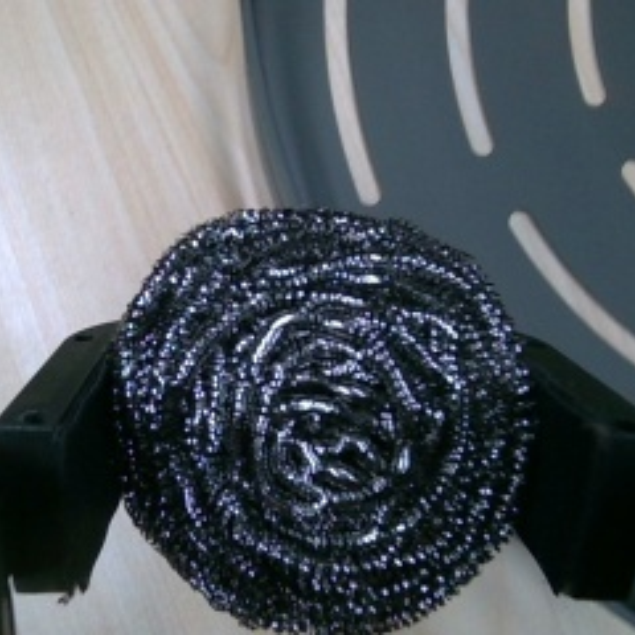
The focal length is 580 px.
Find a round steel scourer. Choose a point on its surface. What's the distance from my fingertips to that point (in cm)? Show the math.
Where the fingertips would meet: pixel (288, 350), depth ≈ 11.2 cm
Round steel scourer: pixel (324, 382), depth ≈ 7.4 cm
Ahead = object depth - fingertip depth = 7.4 - 11.2 = -3.8 cm
Right of the fingertips ≈ 0.2 cm
Down from the fingertips ≈ 0.2 cm
Distance = √(ahead² + right² + down²) = √((-3.8)² + 0.2² + 0.2²) = 3.8 cm
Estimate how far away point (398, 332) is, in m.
0.075
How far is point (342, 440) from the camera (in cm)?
7.4
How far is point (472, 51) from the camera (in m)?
0.189
